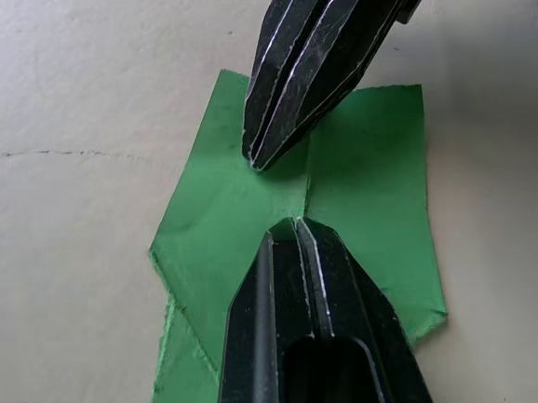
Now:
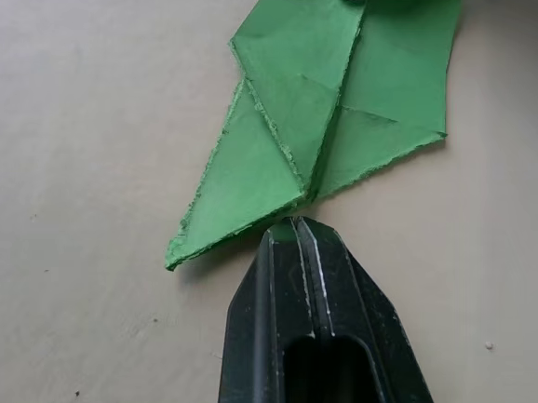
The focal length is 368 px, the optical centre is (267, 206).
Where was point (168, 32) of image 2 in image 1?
[73, 241]
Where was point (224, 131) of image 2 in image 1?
[157, 388]
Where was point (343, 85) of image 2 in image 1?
hidden
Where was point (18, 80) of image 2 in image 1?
out of view
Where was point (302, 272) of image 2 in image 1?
on the gripper
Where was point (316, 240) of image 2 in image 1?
on the gripper
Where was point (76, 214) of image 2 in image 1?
out of view
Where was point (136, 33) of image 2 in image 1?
[31, 253]
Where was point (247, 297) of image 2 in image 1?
on the gripper
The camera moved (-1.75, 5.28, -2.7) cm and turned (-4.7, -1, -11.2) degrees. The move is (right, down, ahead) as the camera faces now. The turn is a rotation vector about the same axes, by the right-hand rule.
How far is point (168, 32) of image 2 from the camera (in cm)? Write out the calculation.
In image 1: (73, 241)
Lens distortion: small
With the camera's turn undone = (73, 241) rotated by (4.7, 1, 11.2) degrees = (81, 173)
Shift in y = 173 - 32 = 141 px
Pixels from centre = 173 - 206 = -33 px
Depth = (focal length · move down - pixels from centre · move ahead) / shift = (368 · 5.28 - (-33) · (-2.7)) / 141 = (1943.04 - 89.1) / 141 = 1853.94 / 141 = 13.1 cm
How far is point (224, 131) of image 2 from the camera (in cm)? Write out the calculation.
In image 1: (157, 388)
Lens distortion: small
With the camera's turn undone = (157, 388) rotated by (4.7, 1, 11.2) degrees = (138, 328)
Shift in y = 328 - 131 = 197 px
Pixels from centre = 328 - 206 = 122 px
Depth = (focal length · move down - pixels from centre · move ahead) / shift = (368 · 5.28 - 122 · (-2.7)) / 197 = (1943.04 - (-329.4)) / 197 = 2272.44 / 197 = 11.5 cm
